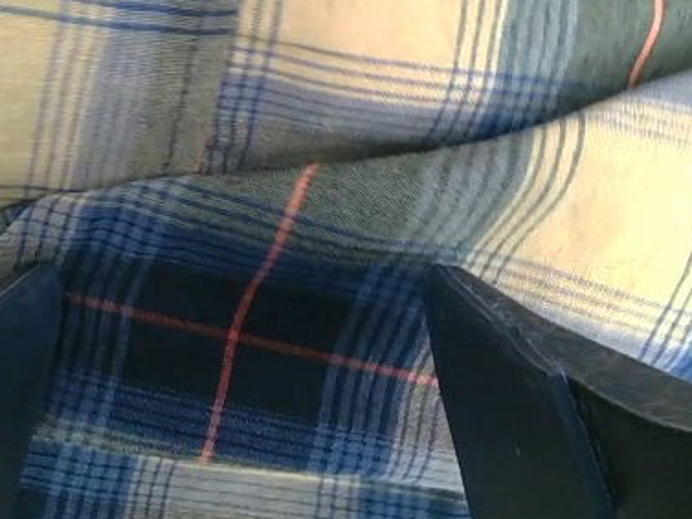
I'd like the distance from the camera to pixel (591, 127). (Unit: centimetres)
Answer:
15.2 cm
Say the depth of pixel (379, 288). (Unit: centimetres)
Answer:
15.2 cm
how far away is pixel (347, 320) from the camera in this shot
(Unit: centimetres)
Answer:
15.3 cm
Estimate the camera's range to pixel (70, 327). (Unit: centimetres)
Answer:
13.9 cm
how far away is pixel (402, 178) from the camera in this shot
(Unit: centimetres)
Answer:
14.3 cm
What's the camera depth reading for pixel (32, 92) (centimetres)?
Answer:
12.6 cm
